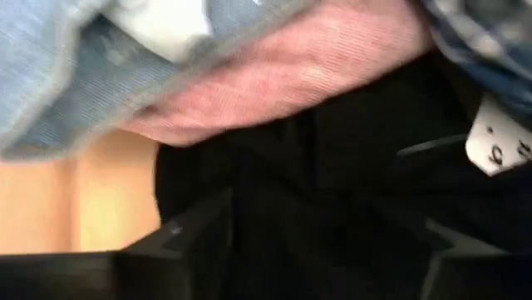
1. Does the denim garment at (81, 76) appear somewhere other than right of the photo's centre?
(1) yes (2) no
(1)
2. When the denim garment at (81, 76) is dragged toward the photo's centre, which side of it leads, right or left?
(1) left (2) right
(2)
